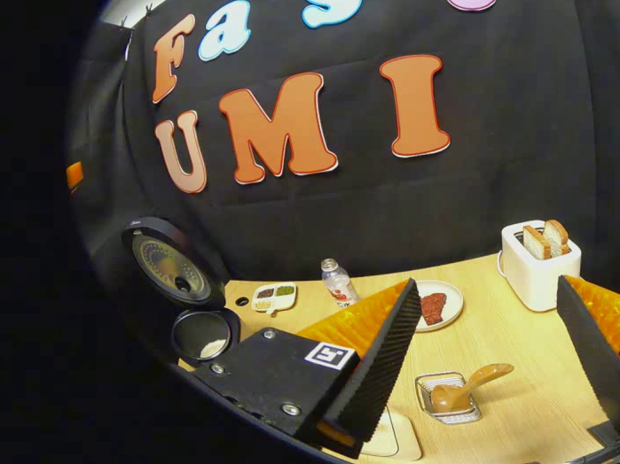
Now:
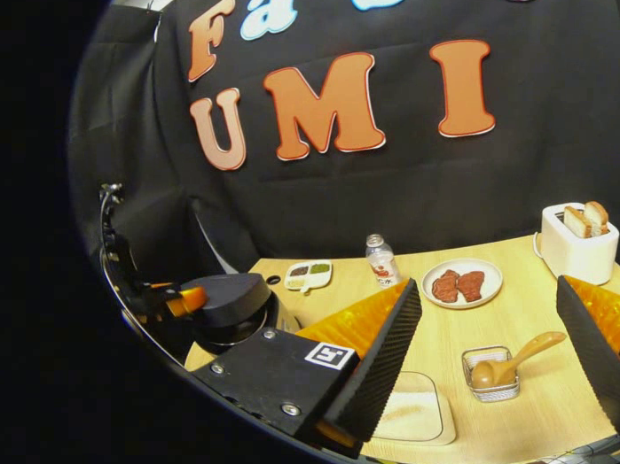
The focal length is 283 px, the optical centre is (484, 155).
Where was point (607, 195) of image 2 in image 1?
[570, 211]
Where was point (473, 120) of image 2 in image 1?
[426, 139]
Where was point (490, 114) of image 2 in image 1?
[444, 132]
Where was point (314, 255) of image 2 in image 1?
[278, 277]
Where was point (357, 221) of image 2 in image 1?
[315, 244]
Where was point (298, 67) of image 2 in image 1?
[250, 89]
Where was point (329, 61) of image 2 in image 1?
[280, 82]
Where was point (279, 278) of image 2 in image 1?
[247, 300]
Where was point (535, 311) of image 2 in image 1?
[497, 332]
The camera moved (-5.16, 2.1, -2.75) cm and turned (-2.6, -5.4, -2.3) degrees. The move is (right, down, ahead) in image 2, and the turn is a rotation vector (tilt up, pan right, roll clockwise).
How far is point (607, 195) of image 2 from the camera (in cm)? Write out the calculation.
Match in image 1: (570, 211)
Lens distortion: too large to triangulate
Estimated depth ≈ 89.9 cm
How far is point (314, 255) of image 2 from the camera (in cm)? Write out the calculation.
Match in image 1: (278, 277)
Lens distortion: too large to triangulate
Estimated depth ≈ 81.0 cm
